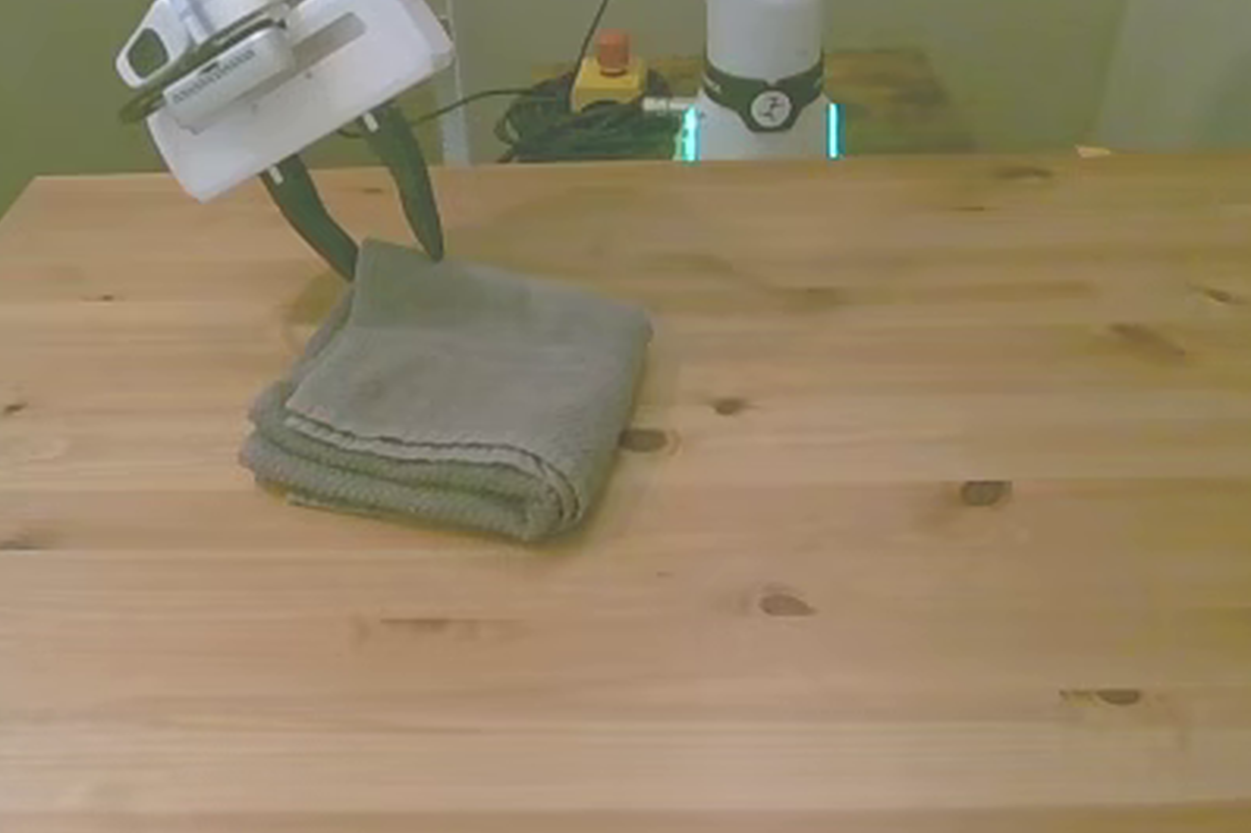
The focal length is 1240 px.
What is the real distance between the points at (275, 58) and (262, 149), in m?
0.06
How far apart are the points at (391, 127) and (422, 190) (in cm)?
4.5
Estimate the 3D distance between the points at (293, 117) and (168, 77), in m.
0.08
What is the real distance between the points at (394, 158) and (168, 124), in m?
0.15
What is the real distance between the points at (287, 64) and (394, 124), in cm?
7.2
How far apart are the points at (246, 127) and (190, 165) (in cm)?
5.0
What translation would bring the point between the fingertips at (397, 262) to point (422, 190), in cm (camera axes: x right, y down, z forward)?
1.9, -4.5, -2.4
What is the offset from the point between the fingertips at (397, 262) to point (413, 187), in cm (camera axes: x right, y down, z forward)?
1.5, -4.6, -3.4
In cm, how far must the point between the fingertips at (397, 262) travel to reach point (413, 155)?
7.2
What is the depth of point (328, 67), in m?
0.73
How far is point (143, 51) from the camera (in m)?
0.74
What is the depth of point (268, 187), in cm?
78.0
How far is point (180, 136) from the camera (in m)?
0.78
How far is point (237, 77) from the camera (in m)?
0.75
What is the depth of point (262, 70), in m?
0.75
